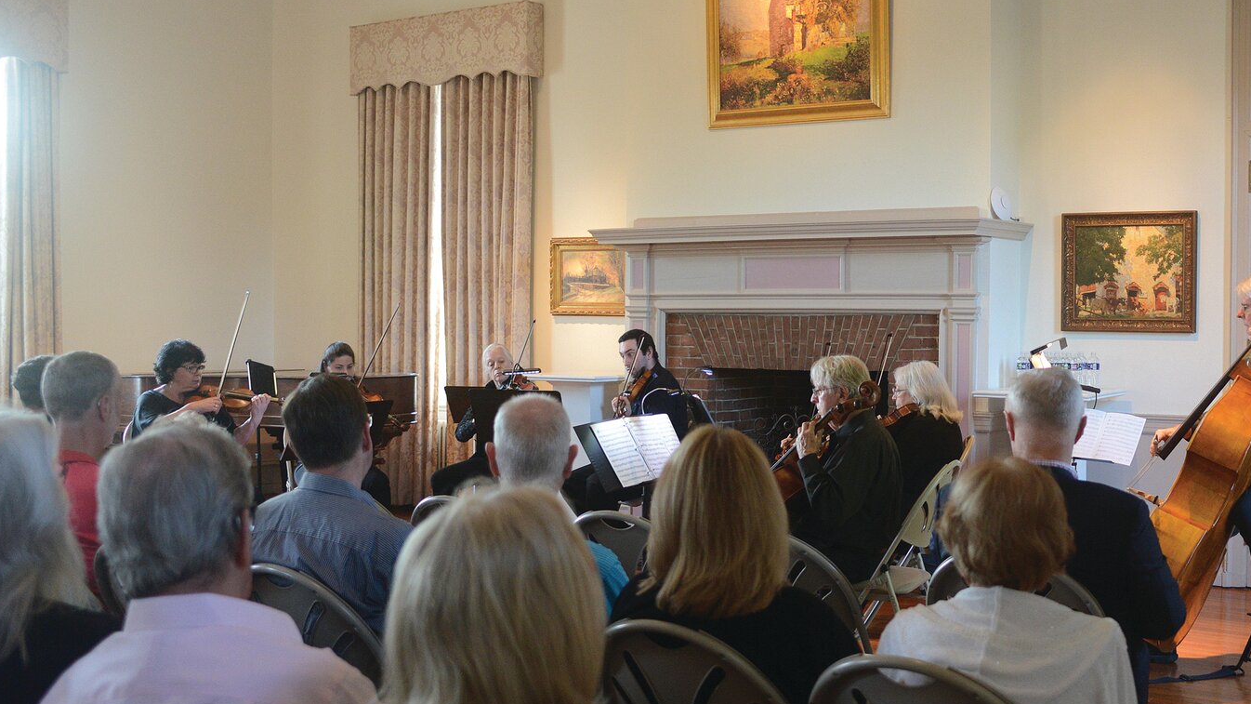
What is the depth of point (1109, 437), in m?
4.578
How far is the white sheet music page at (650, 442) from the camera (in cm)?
479.3
